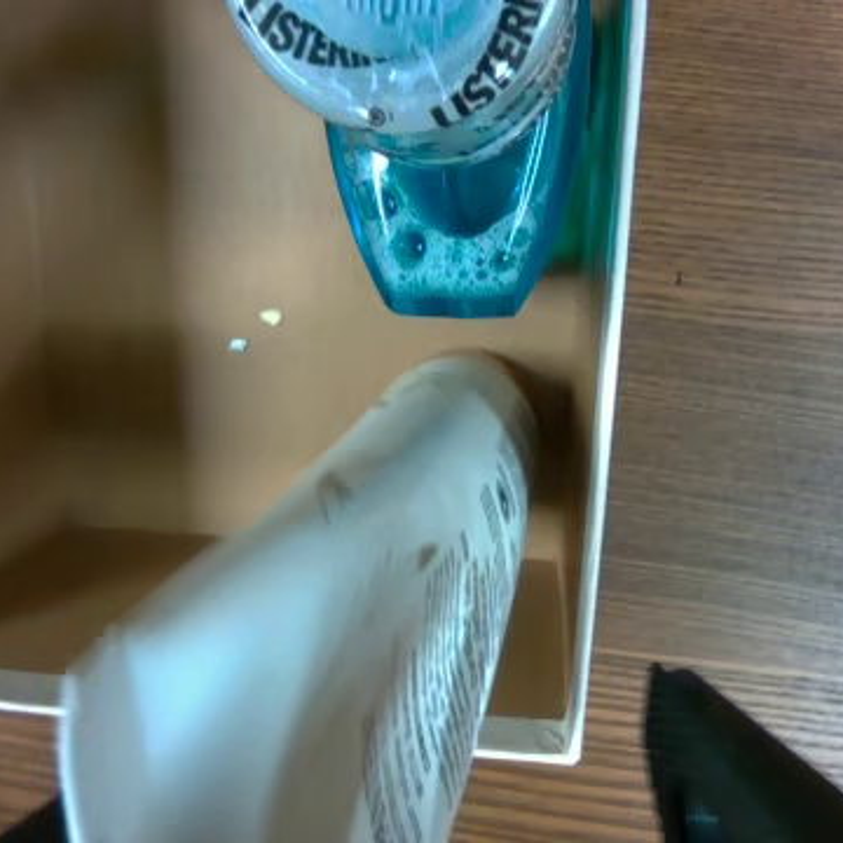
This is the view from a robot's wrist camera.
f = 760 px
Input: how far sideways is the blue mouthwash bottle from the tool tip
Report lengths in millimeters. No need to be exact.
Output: Left: 2 mm.
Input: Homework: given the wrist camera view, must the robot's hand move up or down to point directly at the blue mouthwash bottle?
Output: Up.
